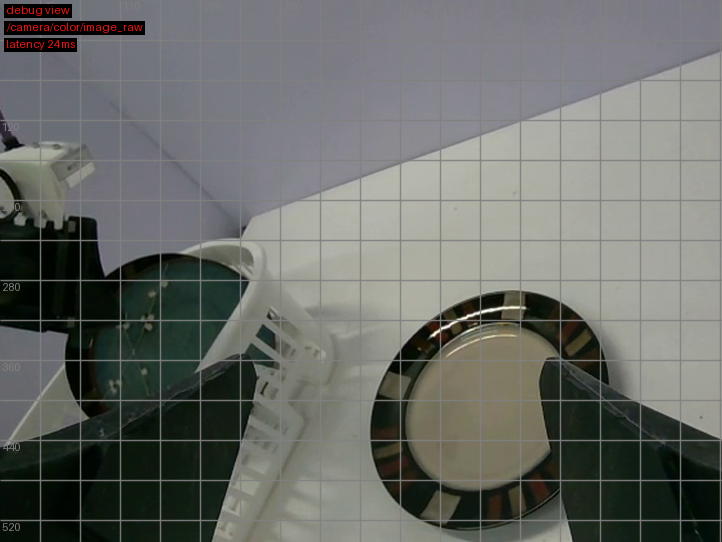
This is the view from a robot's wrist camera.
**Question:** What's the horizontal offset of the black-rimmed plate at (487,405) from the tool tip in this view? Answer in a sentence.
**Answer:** It comes to 2.7 in right.

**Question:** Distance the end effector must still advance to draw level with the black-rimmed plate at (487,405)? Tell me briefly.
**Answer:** 5.5 in in the pointing direction.

